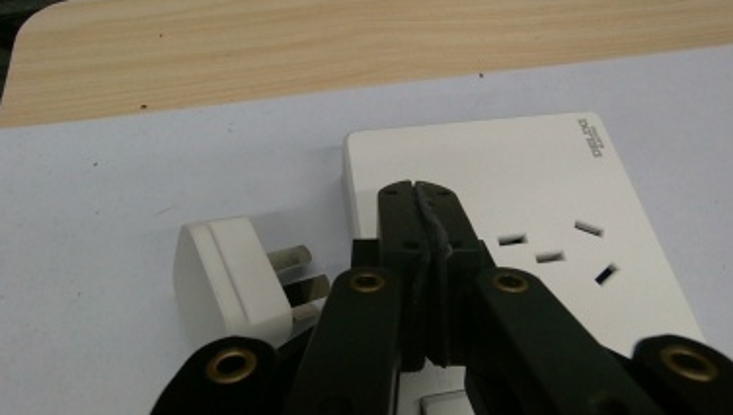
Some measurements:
The estimated depth of the point at column 139, row 129 from the camera is 159 mm.
The white power strip at column 517, row 205 lies at roughly 120 mm from the camera.
When the point at column 174, row 113 and the point at column 611, row 219 are compared by distance to the camera, the closer is the point at column 611, row 219.
Between the plug at column 231, row 277 and the point at column 347, row 32, the one that lies farther from the camera is the point at column 347, row 32.
In this image, the depth of the point at column 0, row 388 is roughly 119 mm.
The depth at the point at column 231, row 256 is 101 mm.
The camera is separated from the point at column 166, row 324 by 127 mm.
